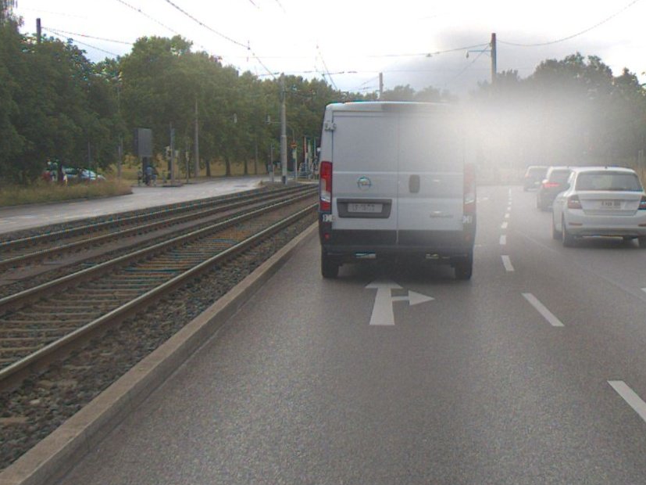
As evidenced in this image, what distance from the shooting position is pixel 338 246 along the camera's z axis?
15387mm

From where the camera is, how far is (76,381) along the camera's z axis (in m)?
9.14

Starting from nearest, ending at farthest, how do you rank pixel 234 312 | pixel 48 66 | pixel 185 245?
pixel 234 312
pixel 185 245
pixel 48 66

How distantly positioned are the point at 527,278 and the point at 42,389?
29.8 ft

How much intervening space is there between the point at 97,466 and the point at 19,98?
68.9 m

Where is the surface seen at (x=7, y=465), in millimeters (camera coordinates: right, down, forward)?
(-1496, 1004, 6227)

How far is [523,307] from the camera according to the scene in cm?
1336

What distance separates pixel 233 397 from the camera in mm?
8300

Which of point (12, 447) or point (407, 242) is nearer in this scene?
point (12, 447)

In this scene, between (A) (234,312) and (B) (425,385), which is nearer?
(B) (425,385)

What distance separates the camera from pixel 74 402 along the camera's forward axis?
7957 mm

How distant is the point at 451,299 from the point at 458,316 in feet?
5.81

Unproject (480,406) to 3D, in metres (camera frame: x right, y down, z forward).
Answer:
(1.00, 0.99, 8.07)

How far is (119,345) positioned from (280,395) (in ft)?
9.13

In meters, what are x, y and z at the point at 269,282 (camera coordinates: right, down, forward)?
(-0.66, 0.47, 16.10)

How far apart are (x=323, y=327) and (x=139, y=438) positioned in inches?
183

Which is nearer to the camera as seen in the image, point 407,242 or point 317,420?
point 317,420

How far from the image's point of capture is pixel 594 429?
7307 mm

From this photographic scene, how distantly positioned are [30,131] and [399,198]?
59134mm

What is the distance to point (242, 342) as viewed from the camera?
1067cm

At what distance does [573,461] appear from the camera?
260 inches

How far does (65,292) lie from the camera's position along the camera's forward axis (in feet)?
51.9

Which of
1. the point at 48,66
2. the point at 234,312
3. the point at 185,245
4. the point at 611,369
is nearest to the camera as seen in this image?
the point at 611,369
